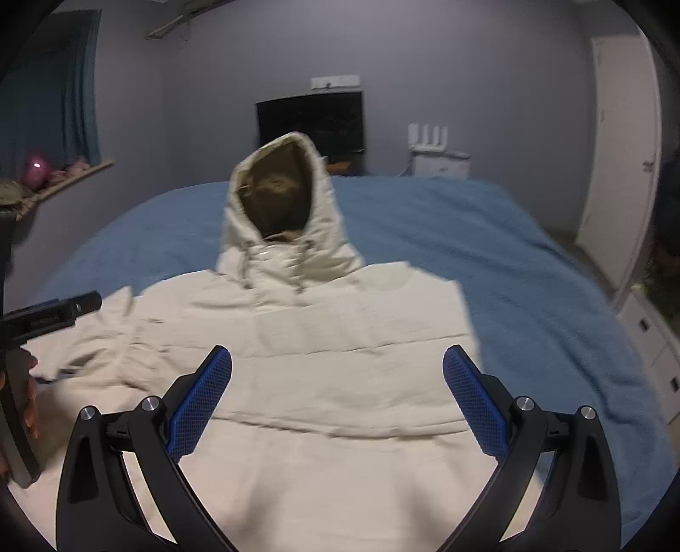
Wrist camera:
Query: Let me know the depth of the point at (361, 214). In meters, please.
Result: about 0.672 meters
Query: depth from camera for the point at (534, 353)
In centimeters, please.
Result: about 29.1 centimeters
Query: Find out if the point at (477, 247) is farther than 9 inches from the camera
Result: yep
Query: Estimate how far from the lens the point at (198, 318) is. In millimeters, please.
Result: about 370 millimeters
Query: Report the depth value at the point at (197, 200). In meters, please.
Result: about 0.877 meters
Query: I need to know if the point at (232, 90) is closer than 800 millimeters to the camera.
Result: nope
